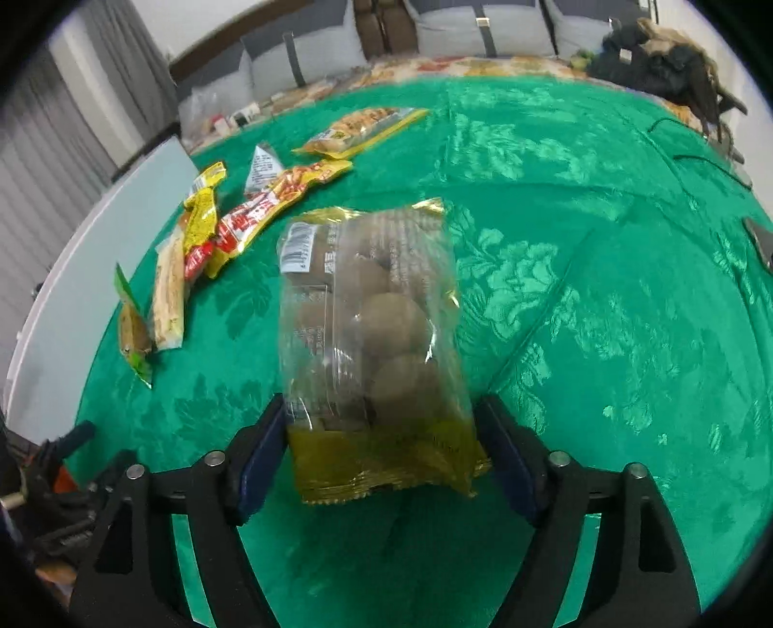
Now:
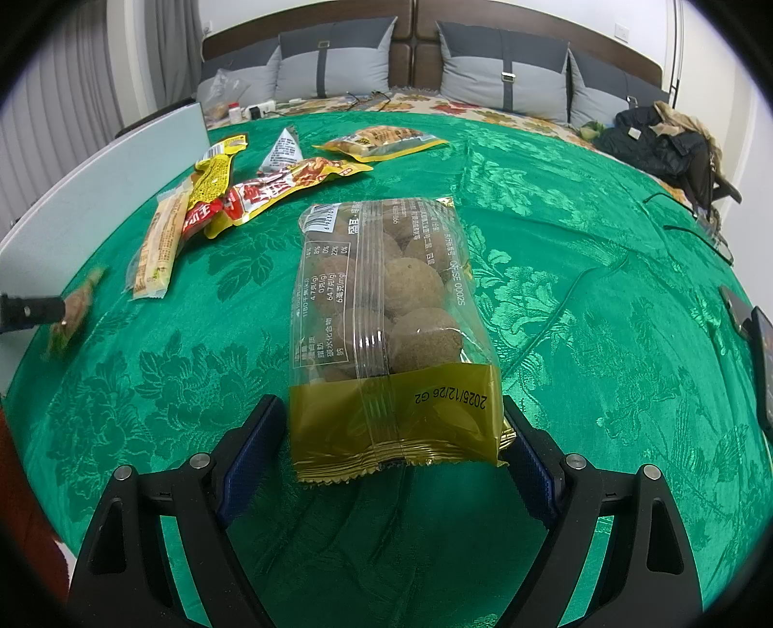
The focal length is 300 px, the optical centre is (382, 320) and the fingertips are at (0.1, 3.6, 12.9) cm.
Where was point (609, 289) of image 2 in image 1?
[617, 249]
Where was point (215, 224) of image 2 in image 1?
[213, 262]
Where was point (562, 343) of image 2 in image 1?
[564, 326]
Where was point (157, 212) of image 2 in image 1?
[158, 265]
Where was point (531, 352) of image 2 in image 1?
[529, 343]
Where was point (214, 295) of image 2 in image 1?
[225, 335]
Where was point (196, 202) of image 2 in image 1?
[190, 246]
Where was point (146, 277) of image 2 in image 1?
[163, 330]
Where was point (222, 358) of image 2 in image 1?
[241, 395]
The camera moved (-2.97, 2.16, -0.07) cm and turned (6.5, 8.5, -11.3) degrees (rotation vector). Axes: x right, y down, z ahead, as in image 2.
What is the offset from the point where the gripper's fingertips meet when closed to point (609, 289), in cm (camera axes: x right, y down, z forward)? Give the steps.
In image 1: (617, 249)
Lens distortion: significant, but it mostly cancels in the depth
Corrected for the turn = (617, 249) rotated by (-6.5, -8.5, 11.3) degrees = (555, 327)
Shift in x = 555 - 609 = -54 px
Pixels from centre = 555 - 382 = 173 px
Depth = (focal length * move right - pixels from centre * move ahead) / shift = (300 * (-2.97) - 173 * (-0.07)) / (-54) = (-891 - (-12.11)) / (-54) = -878.89 / (-54) = 16.3 cm
Right of the camera ≈ 15.8 cm
Down from the camera ≈ -2.2 cm
From the fingertips = (right, down, depth) - fingertips = (15.8, -2.2, 16.3) - (0.1, 3.6, 12.9) = (15.7, -5.8, 3.4) cm
If I closed now, would that point be between the fingertips? no
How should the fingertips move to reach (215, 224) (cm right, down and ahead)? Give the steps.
In image 1: (213, 262)
Lens distortion: significant, but it mostly cancels in the depth
Corrected for the turn = (213, 262) rotated by (-6.5, -8.5, 11.3) degrees = (167, 254)
Shift in x = 167 - 215 = -48 px
Pixels from centre = 167 - 382 = -215 px
Depth = (focal length * move right - pixels from centre * move ahead) / shift = (300 * (-2.97) - (-215) * (-0.07)) / (-48) = (-891 - 15.05) / (-48) = -906.05 / (-48) = 18.9 cm
Right of the camera ≈ -12.4 cm
Down from the camera ≈ -7.1 cm
From the fingertips = (right, down, depth) - fingertips = (-12.4, -7.1, 18.9) - (0.1, 3.6, 12.9) = (-12.5, -10.7, 6.0) cm
If I closed now, would that point be between the fingertips? no
